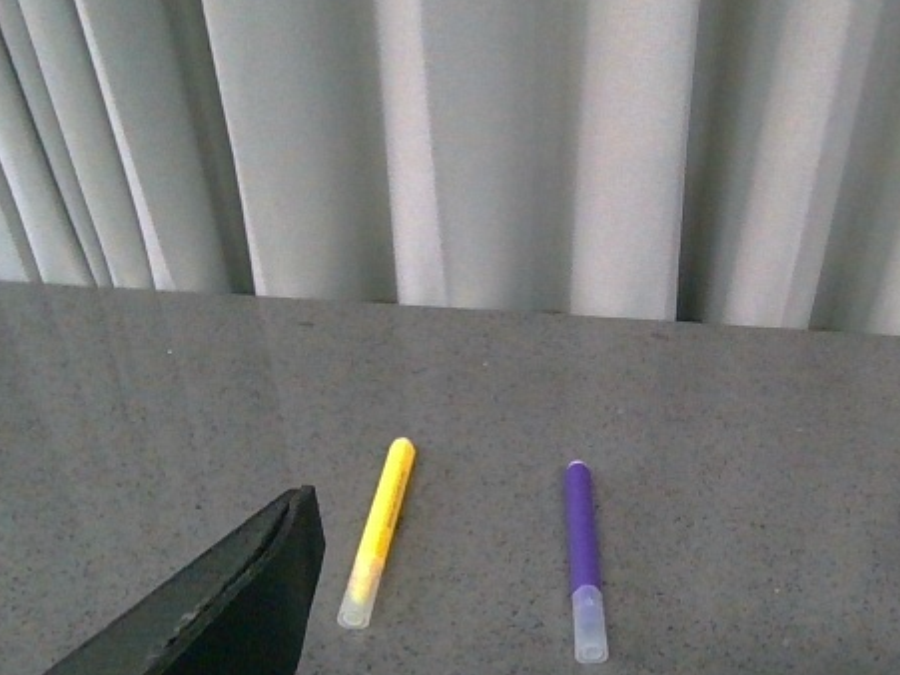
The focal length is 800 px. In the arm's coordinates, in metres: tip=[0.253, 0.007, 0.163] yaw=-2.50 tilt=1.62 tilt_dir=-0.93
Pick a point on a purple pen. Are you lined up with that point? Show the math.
Purple pen: at (577, 482)
Going straight down, the gripper lands: below the image
Gap right in the image ≈ 0.006 m
Gap up in the image ≈ 0.304 m
Image right, in the arm's axes = (cos(yaw), sin(yaw)) = (cos(-2.50), sin(-2.50)) = (-0.801, -0.598)
Image up, in the arm's axes = (-sin(yaw), cos(yaw)) = (0.598, -0.801)
Move = gap right · image right + gap up · image up = 0.006 · (-0.801, -0.598) + 0.304 · (0.598, -0.801) = (0.177, -0.247) m
Goal = tip + move = (0.253, 0.007) + (0.177, -0.247) = (0.430, -0.240) m
Distance to move = √(0.177² + (-0.247)²) = 0.304 m
Lined up (within 0.02 m)? 0.304 ≥ 0.02, so no
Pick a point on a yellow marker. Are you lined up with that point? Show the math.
Yellow marker: at (378, 532)
Going straight down, the gripper lands: below the image
Gap right in the image ≈ -0.102 m
Gap up in the image ≈ 0.259 m
Image right, in the arm's axes = (cos(yaw), sin(yaw)) = (cos(-2.50), sin(-2.50)) = (-0.801, -0.598)
Image up, in the arm's axes = (-sin(yaw), cos(yaw)) = (0.598, -0.801)
Move = gap right · image right + gap up · image up = -0.102 · (-0.801, -0.598) + 0.259 · (0.598, -0.801) = (0.237, -0.146) m
Goal = tip + move = (0.253, 0.007) + (0.237, -0.146) = (0.490, -0.139) m
Distance to move = √(0.237² + (-0.146)²) = 0.278 m
Lined up (within 0.02 m)? 0.278 ≥ 0.02, so no
